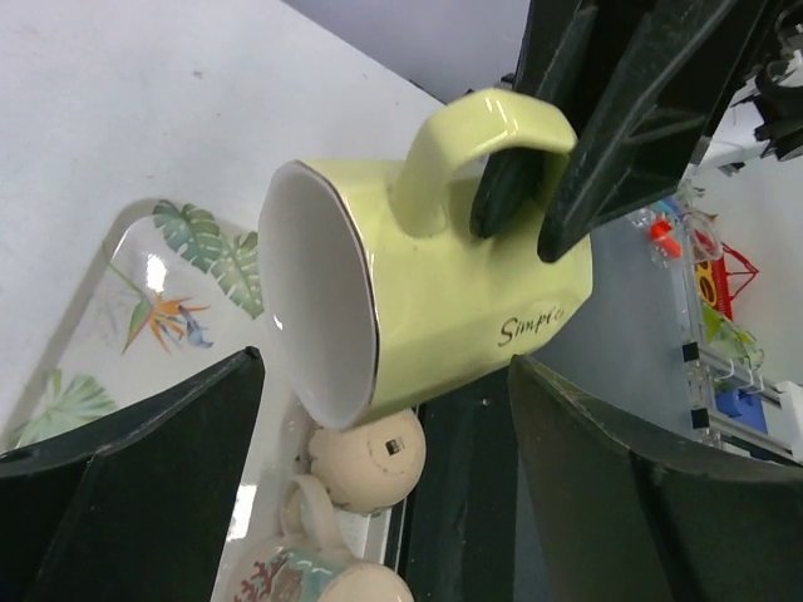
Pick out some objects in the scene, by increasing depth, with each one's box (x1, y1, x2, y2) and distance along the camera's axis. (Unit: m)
floral ceramic mug: [226, 475, 413, 602]; 0.318 m
white floral tray: [0, 201, 389, 601]; 0.430 m

